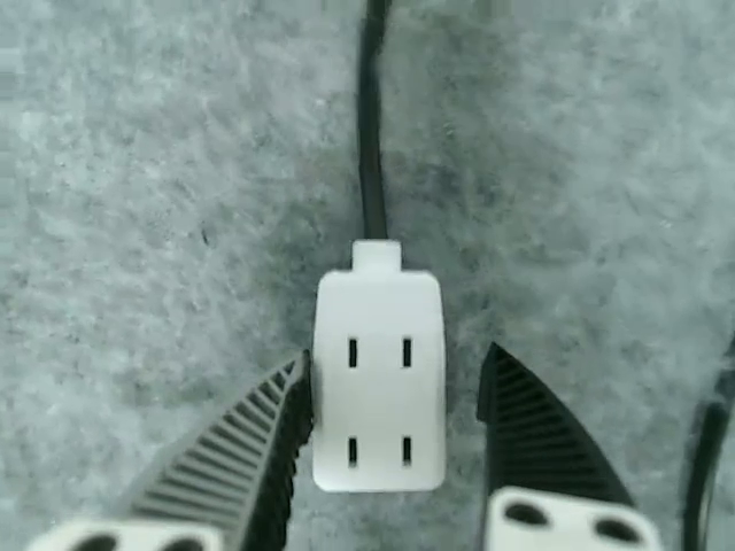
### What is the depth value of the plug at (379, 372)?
I'd estimate 0.114 metres.

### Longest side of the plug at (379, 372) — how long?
around 0.056 metres

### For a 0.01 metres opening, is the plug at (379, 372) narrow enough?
No

